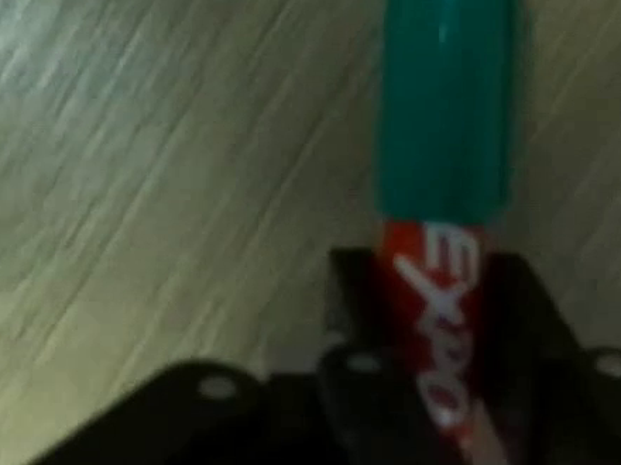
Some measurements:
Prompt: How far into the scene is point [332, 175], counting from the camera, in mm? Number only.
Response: 190

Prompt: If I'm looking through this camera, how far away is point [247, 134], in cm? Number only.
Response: 18.7

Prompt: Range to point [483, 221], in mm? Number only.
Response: 158

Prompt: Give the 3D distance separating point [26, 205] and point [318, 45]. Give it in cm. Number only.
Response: 6.1

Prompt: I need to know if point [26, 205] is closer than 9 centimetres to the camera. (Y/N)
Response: N

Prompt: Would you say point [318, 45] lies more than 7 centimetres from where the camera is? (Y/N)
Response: Y

